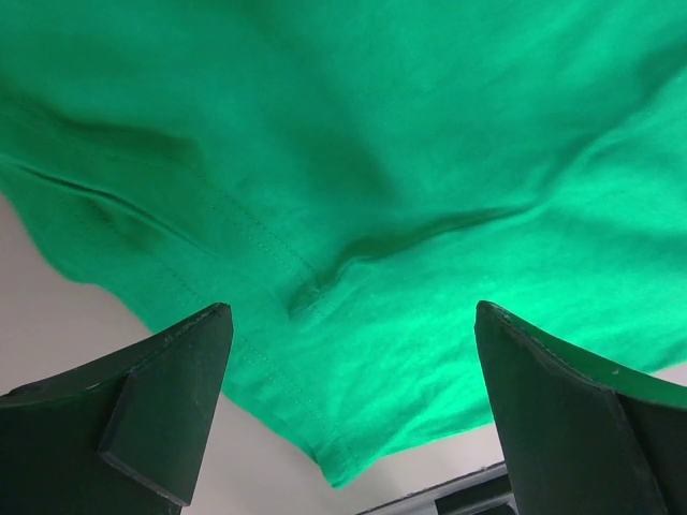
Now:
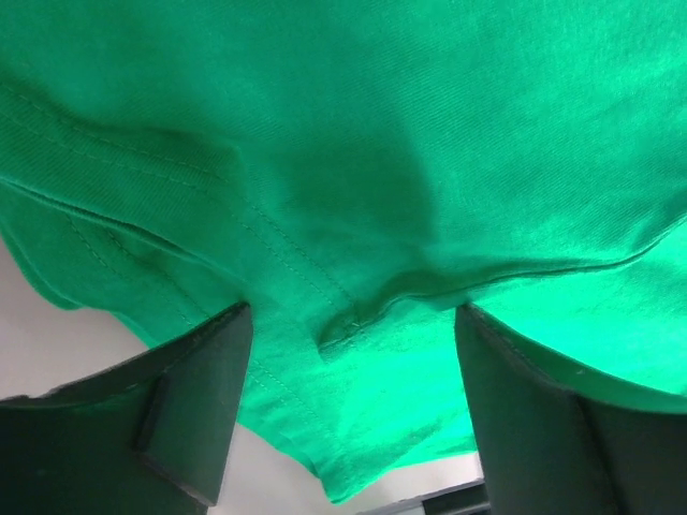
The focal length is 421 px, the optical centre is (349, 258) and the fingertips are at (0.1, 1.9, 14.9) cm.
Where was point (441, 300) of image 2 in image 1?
[389, 262]
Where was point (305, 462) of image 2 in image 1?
[303, 447]
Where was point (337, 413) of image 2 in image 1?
[324, 391]
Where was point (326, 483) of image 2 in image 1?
[324, 466]
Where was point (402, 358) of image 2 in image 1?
[373, 329]
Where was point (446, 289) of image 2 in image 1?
[390, 250]
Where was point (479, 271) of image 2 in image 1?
[416, 231]
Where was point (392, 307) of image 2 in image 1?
[346, 271]
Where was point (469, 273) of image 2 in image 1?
[408, 233]
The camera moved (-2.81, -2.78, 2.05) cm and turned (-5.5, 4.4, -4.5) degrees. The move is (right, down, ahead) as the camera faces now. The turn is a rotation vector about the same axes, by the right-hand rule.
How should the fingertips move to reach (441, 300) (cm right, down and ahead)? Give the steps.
Match in image 1: (389, 262)
Lens distortion: small
Without the rotation = (389, 262) rotated by (5.5, -4.4, 4.5) degrees = (358, 223)
Parallax in x = 358 - 441 = -83 px
Pixels from centre = 358 - 349 = 9 px
Depth = (focal length * move right - pixels from centre * move ahead) / parallax = (421 * (-2.81) - 9 * 2.05) / (-83) = (-1183.01 - 18.45) / (-83) = -1201.46 / (-83) = 14.5 cm
Right of the camera = (x - centre x) * depth / focal length = (441 - 349) * 14.5 / 421 = 3.2 cm
Down from the camera = (y - centre y) * depth / focal length = (300 - 258) * 14.5 / 421 = 1.4 cm
Offset = (right, down, depth) - fingertips = (3.2, 1.4, 14.5) - (0.1, 1.9, 14.9) = (3.1, -0.5, -0.4) cm
Is that point where the fingertips would close? maybe
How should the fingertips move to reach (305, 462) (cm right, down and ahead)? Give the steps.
Match in image 1: (303, 447)
Lens distortion: small
Without the rotation = (303, 447) rotated by (5.5, -4.4, 4.5) degrees = (259, 397)
Parallax in y = 397 - 462 = -65 px
Pixels from centre = 397 - 258 = 139 px
Depth = (focal length * move down - pixels from centre * move ahead) / parallax = (421 * (-2.78) - 139 * 2.05) / (-65) = (-1170.38 - 284.95) / (-65) = -1455.33 / (-65) = 22.4 cm
Right of the camera ~ -2.4 cm
Down from the camera ~ 11.1 cm
Offset = (right, down, depth) - fingertips = (-2.4, 11.1, 22.4) - (0.1, 1.9, 14.9) = (-2.5, 9.2, 7.5) cm
Is that point where the fingertips would close? no
